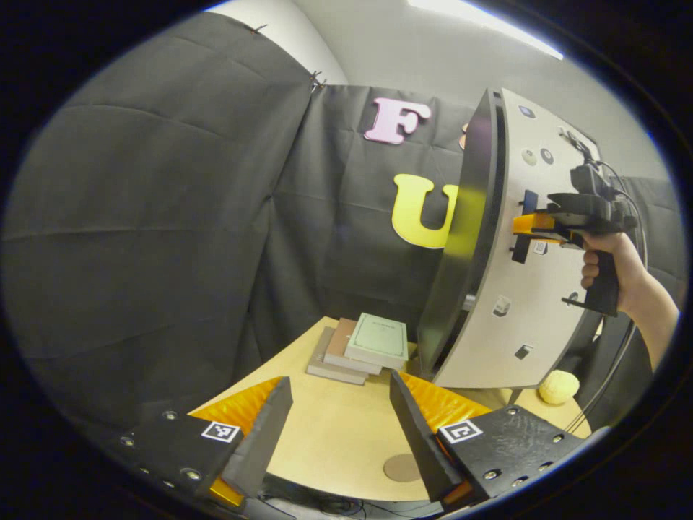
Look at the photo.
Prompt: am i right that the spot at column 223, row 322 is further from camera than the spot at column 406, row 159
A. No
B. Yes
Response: B

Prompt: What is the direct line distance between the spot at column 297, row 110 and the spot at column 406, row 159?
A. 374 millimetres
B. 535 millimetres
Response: B

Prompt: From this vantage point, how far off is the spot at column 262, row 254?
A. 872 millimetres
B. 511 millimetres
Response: A

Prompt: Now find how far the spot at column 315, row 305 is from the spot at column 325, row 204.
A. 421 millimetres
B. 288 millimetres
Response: A

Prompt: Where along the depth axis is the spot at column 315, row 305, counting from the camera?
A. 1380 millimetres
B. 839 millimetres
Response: B

